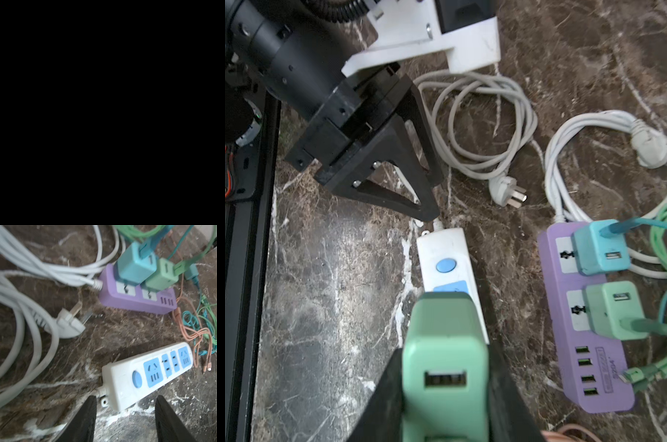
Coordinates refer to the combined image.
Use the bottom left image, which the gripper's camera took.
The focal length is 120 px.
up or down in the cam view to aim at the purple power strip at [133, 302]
up
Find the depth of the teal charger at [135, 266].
144mm
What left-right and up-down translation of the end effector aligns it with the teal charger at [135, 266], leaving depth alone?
15mm right; 90mm up
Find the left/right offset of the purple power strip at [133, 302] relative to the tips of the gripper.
16mm right
